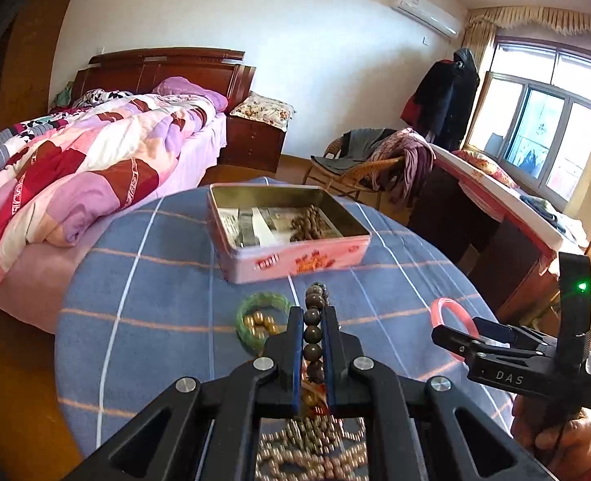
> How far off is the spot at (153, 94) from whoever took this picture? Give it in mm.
1493
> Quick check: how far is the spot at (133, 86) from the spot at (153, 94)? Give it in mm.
573
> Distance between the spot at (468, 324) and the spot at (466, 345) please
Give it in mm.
94
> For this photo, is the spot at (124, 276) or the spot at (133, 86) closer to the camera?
spot at (124, 276)
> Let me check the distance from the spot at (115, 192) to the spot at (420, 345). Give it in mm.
658
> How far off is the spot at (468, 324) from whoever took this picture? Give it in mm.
219
